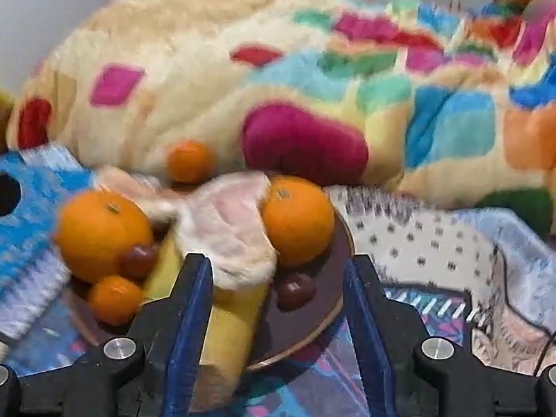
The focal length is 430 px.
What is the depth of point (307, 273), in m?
0.272
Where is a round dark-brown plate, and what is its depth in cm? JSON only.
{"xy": [284, 332], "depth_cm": 22.7}
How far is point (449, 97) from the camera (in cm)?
55.3
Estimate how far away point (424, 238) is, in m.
0.296
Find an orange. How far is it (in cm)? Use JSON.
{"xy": [299, 219], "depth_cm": 26.2}
